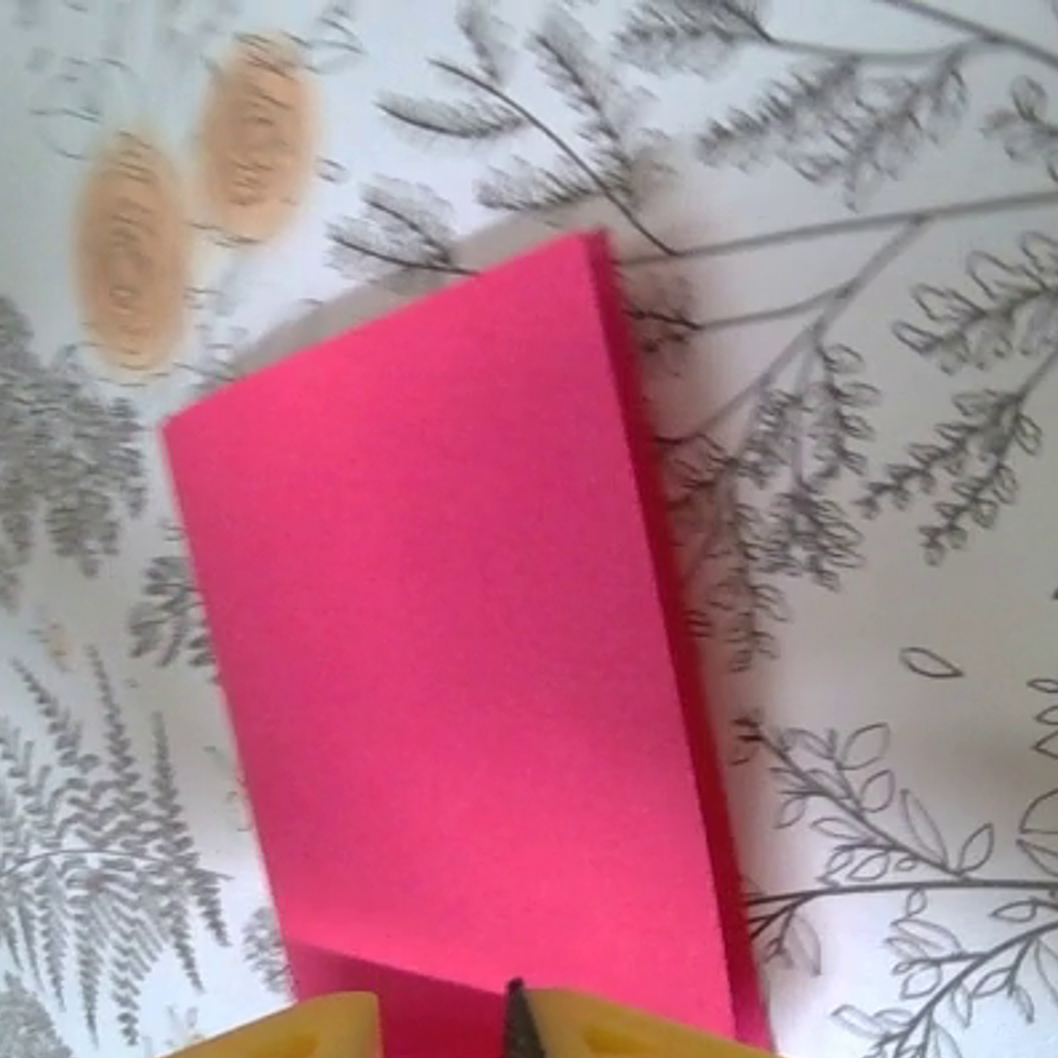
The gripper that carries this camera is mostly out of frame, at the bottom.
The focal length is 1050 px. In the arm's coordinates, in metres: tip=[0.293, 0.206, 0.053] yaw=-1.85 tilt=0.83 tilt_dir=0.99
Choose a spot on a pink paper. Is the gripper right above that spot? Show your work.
Pink paper: pixel (419, 507)
Going straight down, the gripper lands at: (700, 888)
Offset right in the image: about -0.043 m
Offset up in the image: about 0.042 m
Image right, in the arm's axes = (cos(yaw), sin(yaw)) = (cos(-1.85), sin(-1.85)) = (-0.276, -0.961)
Image up, in the arm's axes = (-sin(yaw), cos(yaw)) = (0.961, -0.276)
Move = offset right * image right + offset up * image up = -0.043 * (-0.276, -0.961) + 0.042 * (0.961, -0.276) = (0.052, 0.030) m
New position = tip + move = (0.293, 0.206) + (0.052, 0.030) = (0.345, 0.236) m
Length of the move = sqrt(0.052^2 + 0.030^2) = 0.060 m
Lined up (within 0.02 m)? 0.060 >= 0.02, so no
